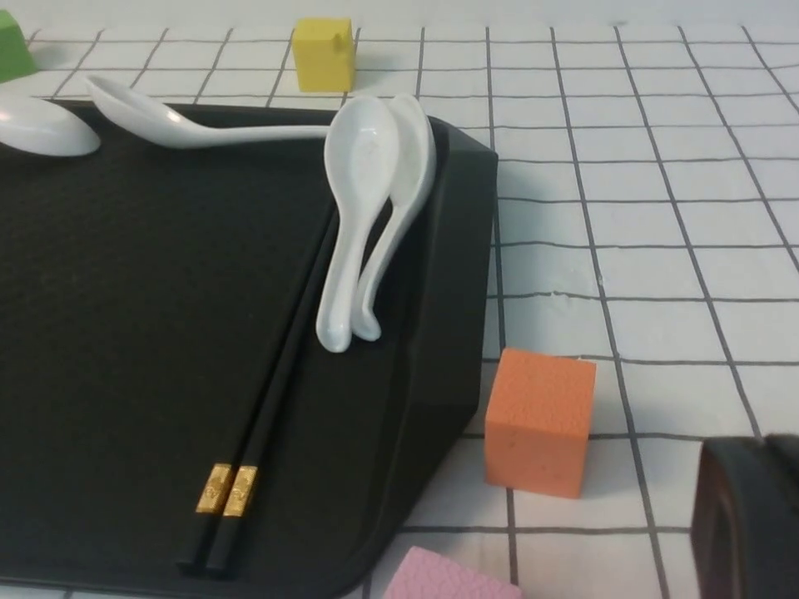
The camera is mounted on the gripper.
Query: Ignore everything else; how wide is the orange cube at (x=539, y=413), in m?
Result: Roughly 0.033 meters
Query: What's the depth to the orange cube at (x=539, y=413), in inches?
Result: Roughly 9.5 inches
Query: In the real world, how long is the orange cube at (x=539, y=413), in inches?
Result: Roughly 1.8 inches
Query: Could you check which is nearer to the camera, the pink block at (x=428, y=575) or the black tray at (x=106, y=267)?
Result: The pink block
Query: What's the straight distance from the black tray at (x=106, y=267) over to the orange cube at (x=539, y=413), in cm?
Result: Roughly 22.1 centimeters
